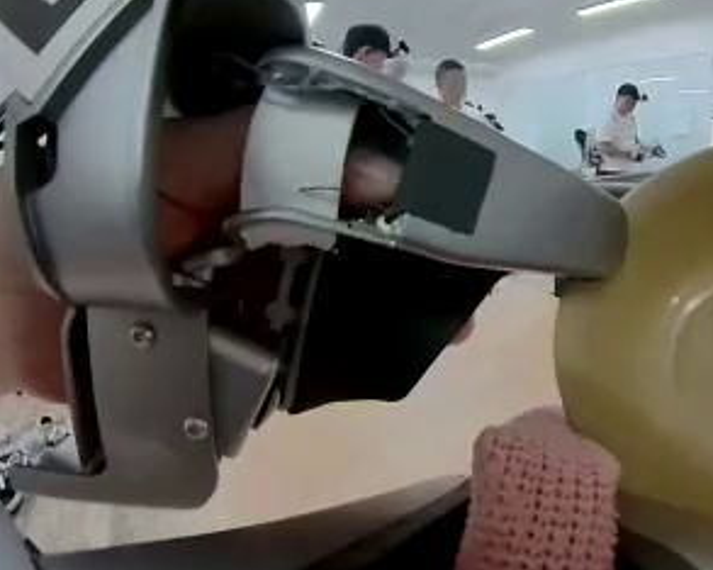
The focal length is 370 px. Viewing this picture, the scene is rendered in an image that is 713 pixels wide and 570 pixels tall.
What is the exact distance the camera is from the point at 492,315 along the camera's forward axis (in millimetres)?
818

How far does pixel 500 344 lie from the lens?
0.692 m

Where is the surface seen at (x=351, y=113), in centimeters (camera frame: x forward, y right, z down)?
(10.0, -0.3, -4.7)

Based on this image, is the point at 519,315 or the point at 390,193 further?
the point at 519,315

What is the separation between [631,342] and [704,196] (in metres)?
0.061

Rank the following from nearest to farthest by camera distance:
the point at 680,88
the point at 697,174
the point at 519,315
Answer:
the point at 697,174 < the point at 519,315 < the point at 680,88

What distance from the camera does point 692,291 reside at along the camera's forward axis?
0.096m

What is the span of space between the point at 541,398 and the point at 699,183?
0.500 metres

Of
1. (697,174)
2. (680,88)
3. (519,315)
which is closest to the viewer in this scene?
(697,174)

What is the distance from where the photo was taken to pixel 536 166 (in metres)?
0.094

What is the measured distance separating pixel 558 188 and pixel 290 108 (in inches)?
3.16

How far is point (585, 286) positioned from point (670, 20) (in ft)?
20.959

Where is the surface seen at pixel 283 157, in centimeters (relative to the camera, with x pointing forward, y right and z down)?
(10.4, -2.1, -3.5)

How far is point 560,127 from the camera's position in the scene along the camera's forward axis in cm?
515.8

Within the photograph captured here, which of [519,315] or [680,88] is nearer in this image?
[519,315]

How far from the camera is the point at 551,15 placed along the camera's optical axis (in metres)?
4.786

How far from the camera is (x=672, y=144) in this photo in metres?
3.697

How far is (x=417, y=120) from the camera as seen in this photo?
0.097 metres

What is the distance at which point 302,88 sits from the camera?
0.338ft

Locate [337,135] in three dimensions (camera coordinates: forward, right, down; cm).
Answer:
(10.1, -0.7, -4.0)

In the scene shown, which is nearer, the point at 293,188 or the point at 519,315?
the point at 293,188

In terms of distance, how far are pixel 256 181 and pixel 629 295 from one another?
0.126 meters

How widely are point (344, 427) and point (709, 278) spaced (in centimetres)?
53.2
